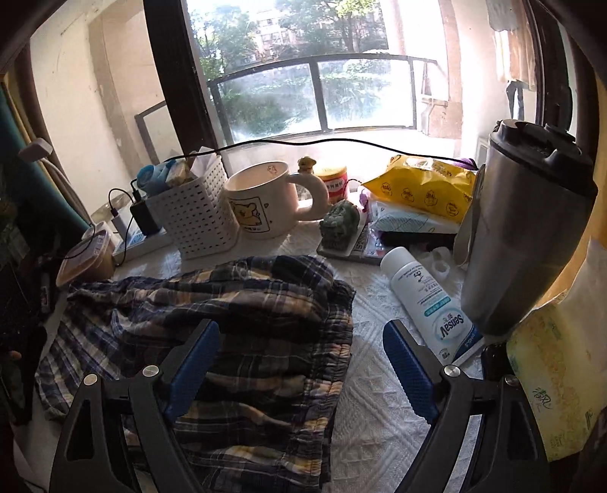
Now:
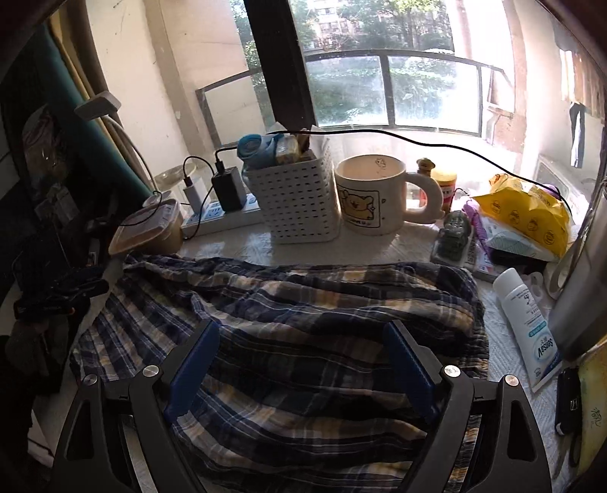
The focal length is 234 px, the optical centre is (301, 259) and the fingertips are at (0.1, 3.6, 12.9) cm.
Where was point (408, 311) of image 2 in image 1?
[230, 301]
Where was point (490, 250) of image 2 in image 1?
[380, 234]
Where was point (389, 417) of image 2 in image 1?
[235, 401]
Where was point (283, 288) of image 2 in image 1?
[157, 294]
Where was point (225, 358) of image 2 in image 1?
[127, 357]
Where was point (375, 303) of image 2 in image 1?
[214, 297]
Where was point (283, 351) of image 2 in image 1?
[155, 344]
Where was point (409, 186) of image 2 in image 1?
[297, 187]
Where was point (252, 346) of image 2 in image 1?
[135, 342]
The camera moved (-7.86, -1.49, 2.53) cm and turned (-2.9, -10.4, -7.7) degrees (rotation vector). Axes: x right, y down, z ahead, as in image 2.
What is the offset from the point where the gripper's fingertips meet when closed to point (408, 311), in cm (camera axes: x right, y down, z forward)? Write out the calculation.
In image 1: (230, 301)
Lens distortion: too large to triangulate
Estimated depth ~ 11.9 cm
Right of the camera ~ 6.0 cm
Down from the camera ~ 2.9 cm
From the fingertips = (right, down, depth) - fingertips = (6.0, 2.9, 11.9) - (0.1, 3.6, 12.9) = (5.9, -0.7, -1.0) cm
Between the fingers? no
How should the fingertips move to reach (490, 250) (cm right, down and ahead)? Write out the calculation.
In image 1: (380, 234)
Lens distortion: too large to triangulate
Estimated depth ~ 19.7 cm
Right of the camera ~ 21.1 cm
Down from the camera ~ -1.0 cm
From the fingertips = (right, down, depth) - fingertips = (21.1, -1.0, 19.7) - (0.1, 3.6, 12.9) = (21.0, -4.6, 6.8) cm
Between the fingers? no
